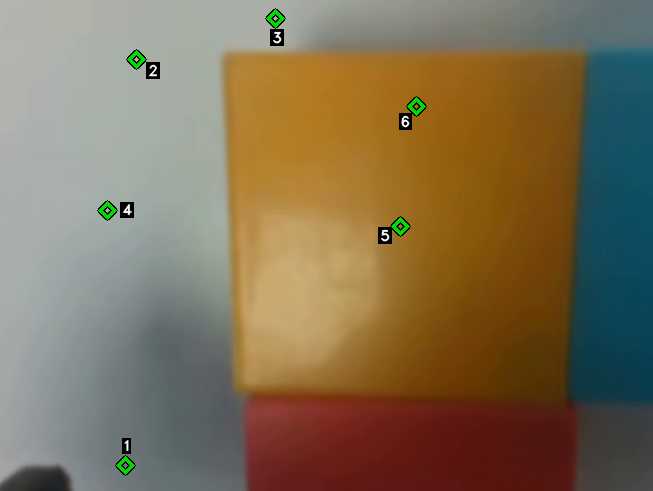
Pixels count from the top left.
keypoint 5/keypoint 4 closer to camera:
keypoint 5
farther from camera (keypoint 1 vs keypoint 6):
keypoint 1
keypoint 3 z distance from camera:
15 cm
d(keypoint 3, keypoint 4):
5 cm
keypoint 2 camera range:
15 cm
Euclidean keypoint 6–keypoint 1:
10 cm
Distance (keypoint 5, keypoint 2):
7 cm
